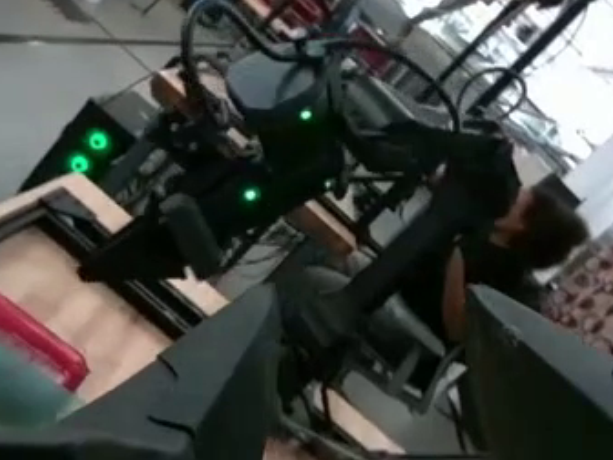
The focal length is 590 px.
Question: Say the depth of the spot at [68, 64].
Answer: Roughly 3.670 m from the viewpoint.

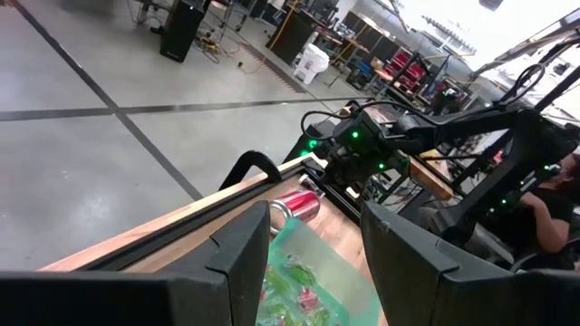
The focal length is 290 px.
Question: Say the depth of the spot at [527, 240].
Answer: Roughly 1.607 m from the viewpoint.

